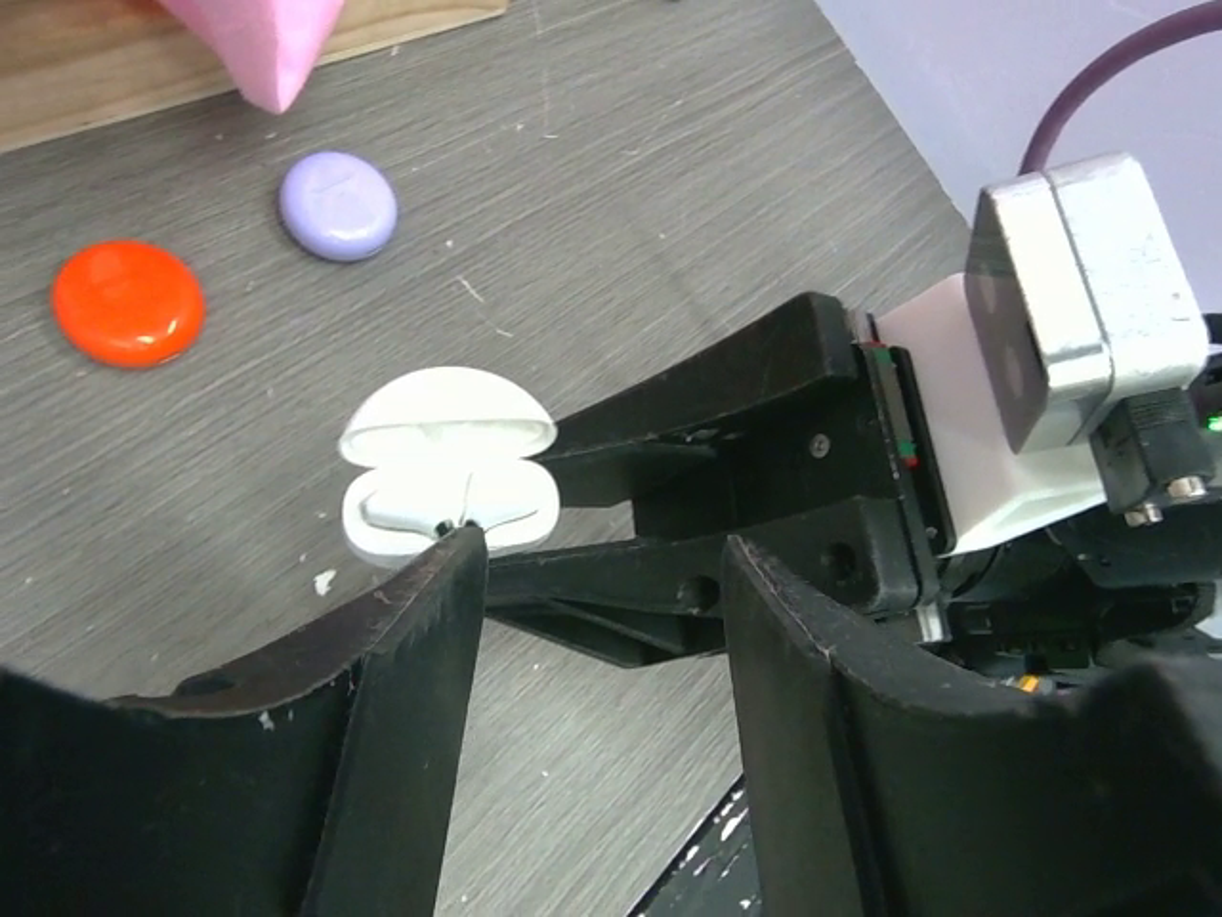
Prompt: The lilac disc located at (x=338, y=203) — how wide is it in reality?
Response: 49 millimetres.

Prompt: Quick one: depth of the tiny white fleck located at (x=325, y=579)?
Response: 299 millimetres.

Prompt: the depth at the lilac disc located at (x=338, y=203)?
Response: 321 millimetres.

